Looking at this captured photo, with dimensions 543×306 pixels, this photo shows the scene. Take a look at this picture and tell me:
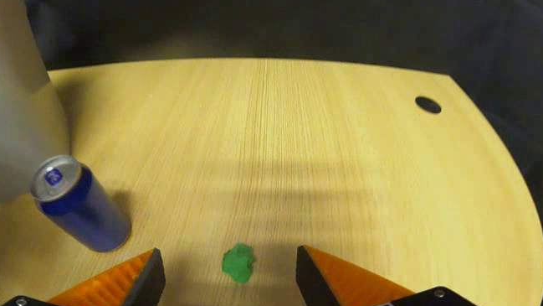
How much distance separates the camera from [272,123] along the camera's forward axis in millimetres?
363

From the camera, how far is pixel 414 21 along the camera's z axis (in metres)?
0.44

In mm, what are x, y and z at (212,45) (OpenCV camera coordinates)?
(-100, -218, 439)

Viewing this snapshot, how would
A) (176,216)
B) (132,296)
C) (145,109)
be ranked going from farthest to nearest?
(145,109) > (176,216) > (132,296)

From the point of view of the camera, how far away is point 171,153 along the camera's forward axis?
1.011ft

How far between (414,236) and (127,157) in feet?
1.13

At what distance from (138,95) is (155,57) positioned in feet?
0.36

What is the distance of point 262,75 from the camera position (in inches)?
17.63

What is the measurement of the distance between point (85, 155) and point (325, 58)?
477 millimetres

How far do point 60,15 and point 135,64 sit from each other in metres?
0.19

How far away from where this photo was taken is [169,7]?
1.130 feet

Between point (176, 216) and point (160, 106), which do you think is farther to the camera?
point (160, 106)

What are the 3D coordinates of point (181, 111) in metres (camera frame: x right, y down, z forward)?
(-0.127, -0.066, 0.362)

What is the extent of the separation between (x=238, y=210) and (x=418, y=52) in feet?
1.78

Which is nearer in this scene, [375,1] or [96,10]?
[96,10]

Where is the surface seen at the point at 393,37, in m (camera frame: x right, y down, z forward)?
(0.270, -0.264, 0.477)

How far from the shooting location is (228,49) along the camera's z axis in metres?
0.45

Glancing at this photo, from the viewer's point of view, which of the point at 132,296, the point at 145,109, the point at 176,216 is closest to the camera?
the point at 132,296

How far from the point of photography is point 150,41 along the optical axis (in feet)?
1.28

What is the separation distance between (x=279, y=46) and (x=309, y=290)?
467 millimetres

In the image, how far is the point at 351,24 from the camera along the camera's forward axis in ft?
1.49

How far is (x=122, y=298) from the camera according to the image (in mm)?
88

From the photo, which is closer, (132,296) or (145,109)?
(132,296)
